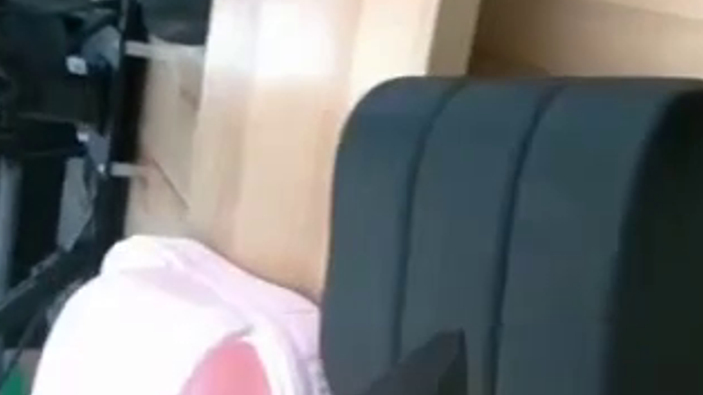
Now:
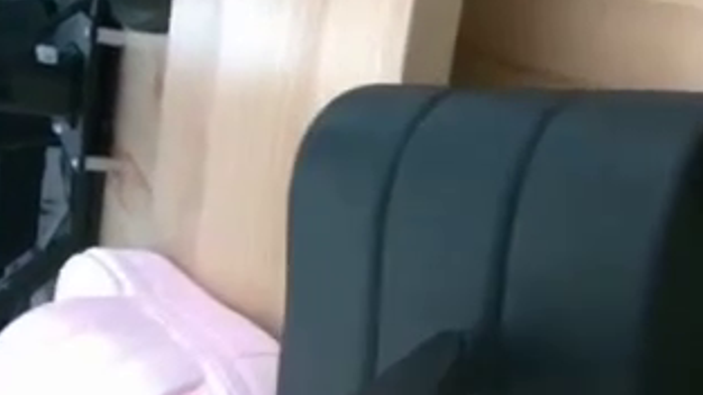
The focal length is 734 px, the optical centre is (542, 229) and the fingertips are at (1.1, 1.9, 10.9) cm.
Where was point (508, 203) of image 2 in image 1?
[514, 176]
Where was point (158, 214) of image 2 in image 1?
[194, 210]
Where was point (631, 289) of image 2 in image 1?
[607, 254]
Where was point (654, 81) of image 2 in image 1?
[638, 71]
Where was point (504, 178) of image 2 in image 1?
[510, 155]
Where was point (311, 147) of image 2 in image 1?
[350, 132]
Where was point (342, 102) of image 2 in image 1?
[375, 92]
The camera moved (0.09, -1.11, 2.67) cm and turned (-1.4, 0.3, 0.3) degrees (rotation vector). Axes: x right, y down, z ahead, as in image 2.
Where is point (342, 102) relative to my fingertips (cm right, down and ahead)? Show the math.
In image 1: (375, 92)
Lens distortion: small
Corrected for the turn = (375, 92) rotated by (1.4, -0.3, -0.3) degrees = (369, 74)
Shift in y = 74 - 102 = -28 px
Pixels from centre = 74 - 229 = -155 px
Depth = (focal length · move down - pixels from centre · move ahead) / shift = (734 · (-1.11) - (-155) · 2.67) / (-28) = (-814.74 - (-413.85)) / (-28) = -400.89 / (-28) = 14.3 cm
Right of the camera = (x - centre x) · depth / focal length = (342 - 542) · 14.3 / 734 = -3.9 cm
Down from the camera = (y - centre y) · depth / focal length = (102 - 229) · 14.3 / 734 = -2.5 cm
Offset = (right, down, depth) - fingertips = (-3.9, -2.5, 14.3) - (1.1, 1.9, 10.9) = (-5.0, -4.4, 3.4) cm
Would closing now pinch that exact spot? no
